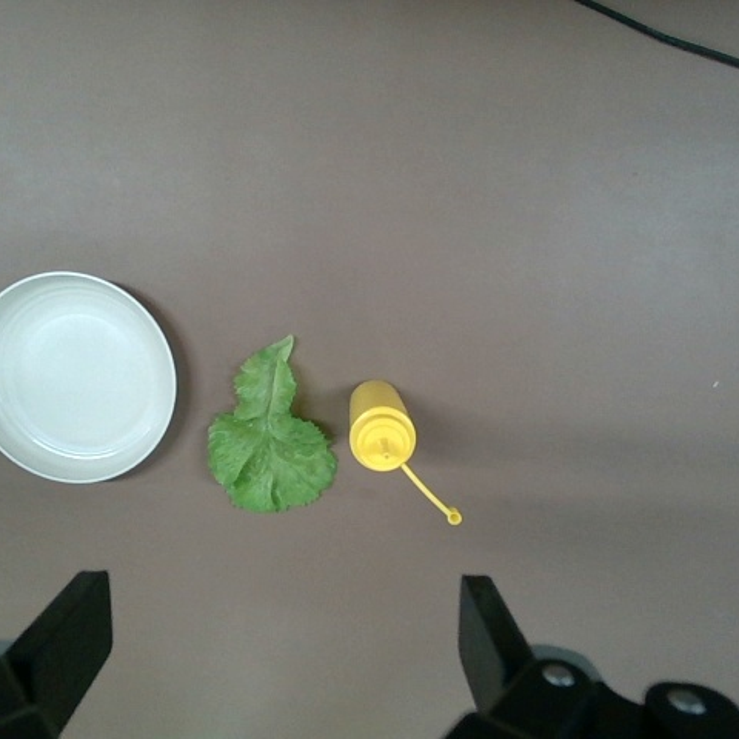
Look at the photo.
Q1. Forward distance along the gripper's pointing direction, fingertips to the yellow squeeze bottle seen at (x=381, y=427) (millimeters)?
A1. 255 mm.

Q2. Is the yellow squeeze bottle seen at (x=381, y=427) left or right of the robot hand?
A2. I'm going with right.

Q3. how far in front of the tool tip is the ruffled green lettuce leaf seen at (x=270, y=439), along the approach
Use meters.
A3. Estimated 0.394 m.

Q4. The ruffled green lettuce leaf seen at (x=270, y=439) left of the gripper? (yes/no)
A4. yes

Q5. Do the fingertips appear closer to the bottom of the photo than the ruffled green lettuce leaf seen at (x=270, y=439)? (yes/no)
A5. Yes.

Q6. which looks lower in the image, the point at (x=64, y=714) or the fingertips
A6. In the image, the point at (x=64, y=714) appears lower than the fingertips.

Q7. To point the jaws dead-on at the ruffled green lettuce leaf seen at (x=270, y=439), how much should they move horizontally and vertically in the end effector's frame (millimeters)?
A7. Move the gripper 42 mm to the left and 49 mm down.

